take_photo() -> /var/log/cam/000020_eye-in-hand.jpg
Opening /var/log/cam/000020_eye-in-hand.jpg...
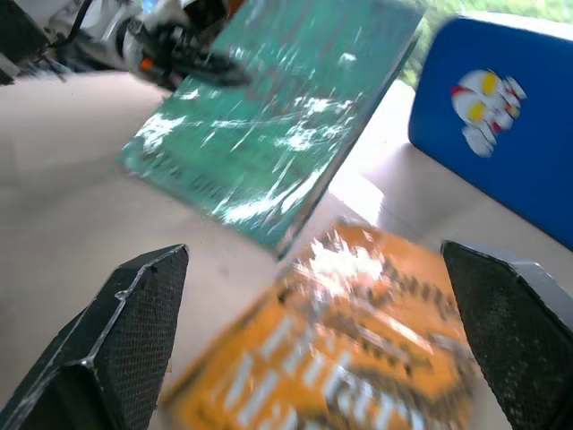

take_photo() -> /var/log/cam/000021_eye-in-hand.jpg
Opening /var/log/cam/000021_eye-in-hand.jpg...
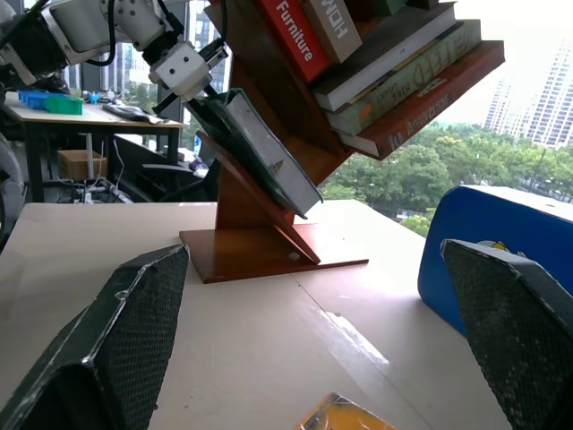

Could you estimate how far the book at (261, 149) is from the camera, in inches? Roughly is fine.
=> The book at (261, 149) sits about 15 in away.
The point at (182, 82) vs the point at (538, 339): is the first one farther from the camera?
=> Yes.
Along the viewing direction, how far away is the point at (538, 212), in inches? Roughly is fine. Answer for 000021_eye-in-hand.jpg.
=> The camera is 14 in from the point at (538, 212).
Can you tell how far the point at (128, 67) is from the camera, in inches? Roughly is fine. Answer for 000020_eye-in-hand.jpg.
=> Its depth is about 13 in.
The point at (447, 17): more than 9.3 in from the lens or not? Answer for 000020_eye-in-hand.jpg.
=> Yes.
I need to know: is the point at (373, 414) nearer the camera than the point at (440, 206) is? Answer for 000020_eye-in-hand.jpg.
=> Yes.
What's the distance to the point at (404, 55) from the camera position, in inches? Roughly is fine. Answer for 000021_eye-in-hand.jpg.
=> The point at (404, 55) sits about 18 in away.
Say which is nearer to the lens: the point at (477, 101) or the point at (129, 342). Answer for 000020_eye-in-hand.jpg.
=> Pretty sure it's the point at (129, 342).
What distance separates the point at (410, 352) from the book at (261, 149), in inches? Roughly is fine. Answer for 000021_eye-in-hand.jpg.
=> approx 11 in
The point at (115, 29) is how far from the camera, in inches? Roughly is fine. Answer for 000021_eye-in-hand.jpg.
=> The camera is 15 in from the point at (115, 29).
